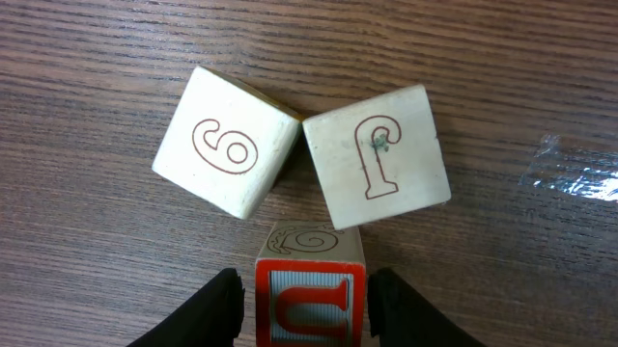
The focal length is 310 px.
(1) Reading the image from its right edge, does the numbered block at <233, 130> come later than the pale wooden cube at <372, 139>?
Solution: Yes.
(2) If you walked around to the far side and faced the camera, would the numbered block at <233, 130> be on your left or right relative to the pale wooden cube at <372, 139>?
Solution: Right.
